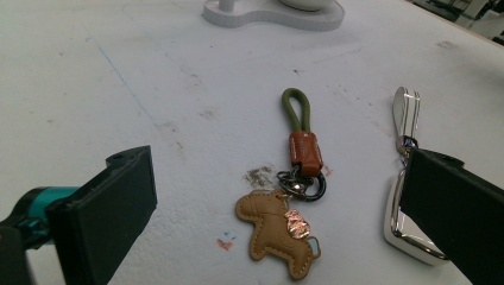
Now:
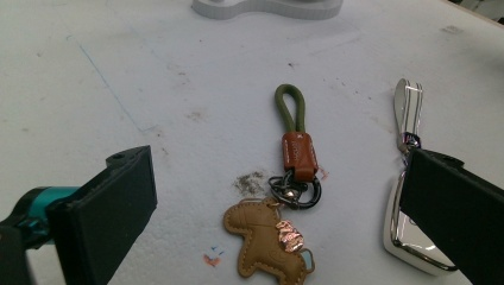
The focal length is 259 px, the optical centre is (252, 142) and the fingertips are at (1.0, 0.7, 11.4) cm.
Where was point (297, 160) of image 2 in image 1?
[303, 156]
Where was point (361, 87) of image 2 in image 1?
[362, 94]
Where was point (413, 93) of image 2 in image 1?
[411, 100]
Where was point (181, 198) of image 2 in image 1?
[195, 188]
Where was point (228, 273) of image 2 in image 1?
[240, 256]
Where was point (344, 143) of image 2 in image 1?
[346, 143]
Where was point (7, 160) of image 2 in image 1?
[34, 148]
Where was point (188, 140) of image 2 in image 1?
[201, 136]
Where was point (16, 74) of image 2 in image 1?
[40, 70]
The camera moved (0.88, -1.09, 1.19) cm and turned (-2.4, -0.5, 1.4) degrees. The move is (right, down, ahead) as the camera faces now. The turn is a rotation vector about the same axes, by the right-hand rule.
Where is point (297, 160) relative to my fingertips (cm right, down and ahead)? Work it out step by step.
In image 1: (303, 156)
Lens distortion: small
Corrected for the turn = (303, 156) rotated by (2.4, 0.5, -1.4) degrees = (305, 144)
Disparity in y = 144 - 160 = -16 px
Pixels from centre = 144 - 142 = 2 px
Depth = (focal length · move down - pixels from centre · move ahead) / disparity = (259 · (-1.09) - 2 · 1.19) / (-16) = (-282.31 - 2.38) / (-16) = -284.69 / (-16) = 17.8 cm
Right of the camera = (x - centre x) · depth / focal length = (297 - 252) · 17.8 / 259 = 3.1 cm
Down from the camera = (y - centre y) · depth / focal length = (160 - 142) · 17.8 / 259 = 1.2 cm
From the fingertips = (right, down, depth) - fingertips = (3.1, 1.2, 17.8) - (1.0, 0.7, 11.4) = (2.1, 0.5, 6.4) cm
Between the fingers? no
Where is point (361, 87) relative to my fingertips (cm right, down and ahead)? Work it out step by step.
In image 1: (362, 94)
Lens distortion: small
Corrected for the turn = (362, 94) rotated by (2.4, 0.5, -1.4) degrees = (364, 80)
Disparity in y = 80 - 87 = -7 px, too small to triangulate
Depth by eye ≈ 27.1 cm
Right of the camera ≈ 11.6 cm
Down from the camera ≈ -5.8 cm
From the fingertips = (right, down, depth) - fingertips = (11.6, -5.8, 27.1) - (1.0, 0.7, 11.4) = (10.6, -6.5, 15.7) cm
Between the fingers? no
